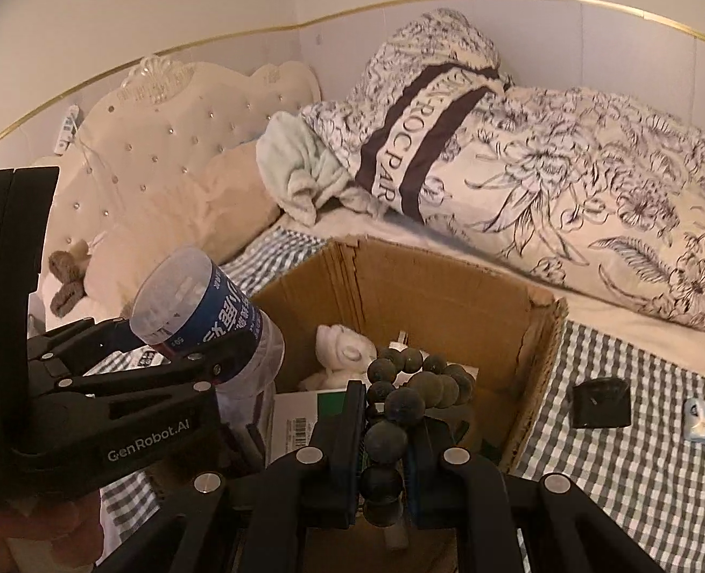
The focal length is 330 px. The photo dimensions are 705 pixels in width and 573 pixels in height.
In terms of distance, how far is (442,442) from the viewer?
3.18 inches

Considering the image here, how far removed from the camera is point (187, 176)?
0.705 metres

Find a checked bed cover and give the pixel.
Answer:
(650,482)

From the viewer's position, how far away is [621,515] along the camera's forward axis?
17.1 centimetres

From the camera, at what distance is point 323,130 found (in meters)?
0.613

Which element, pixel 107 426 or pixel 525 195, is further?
pixel 525 195

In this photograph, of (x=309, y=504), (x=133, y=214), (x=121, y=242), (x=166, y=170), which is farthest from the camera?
(x=166, y=170)

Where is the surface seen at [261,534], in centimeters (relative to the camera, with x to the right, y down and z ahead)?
(-1.8, 4.5, 4.7)

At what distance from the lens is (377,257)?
31.9 centimetres

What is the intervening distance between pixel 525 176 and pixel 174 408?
47.0 centimetres

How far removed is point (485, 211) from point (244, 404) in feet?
1.271

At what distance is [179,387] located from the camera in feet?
0.349

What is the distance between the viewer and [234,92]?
119.2 cm

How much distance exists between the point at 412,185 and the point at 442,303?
0.258m

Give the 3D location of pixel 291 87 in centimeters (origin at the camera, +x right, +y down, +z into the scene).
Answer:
(-31.2, -96.2, 138.3)

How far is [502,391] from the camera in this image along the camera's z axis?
30.1cm

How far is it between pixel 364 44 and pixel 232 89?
0.604m

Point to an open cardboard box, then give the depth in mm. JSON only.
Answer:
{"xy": [425, 289], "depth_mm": 299}

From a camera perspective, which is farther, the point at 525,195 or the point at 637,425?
the point at 525,195
